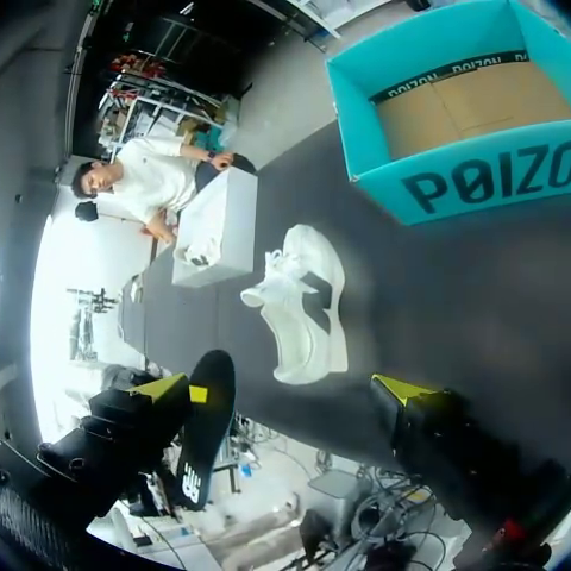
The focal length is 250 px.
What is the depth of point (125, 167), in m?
1.12
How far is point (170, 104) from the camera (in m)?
2.43
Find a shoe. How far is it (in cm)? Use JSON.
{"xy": [302, 303], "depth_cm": 38.4}
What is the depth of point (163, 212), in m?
1.46
